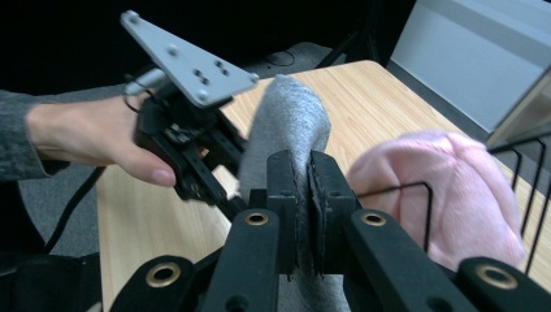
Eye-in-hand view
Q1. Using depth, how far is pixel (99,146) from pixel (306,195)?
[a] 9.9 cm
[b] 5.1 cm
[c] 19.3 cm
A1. c

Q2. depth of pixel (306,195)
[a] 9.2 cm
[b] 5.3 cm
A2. a

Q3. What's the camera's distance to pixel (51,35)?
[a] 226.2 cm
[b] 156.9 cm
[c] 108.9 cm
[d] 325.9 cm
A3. c

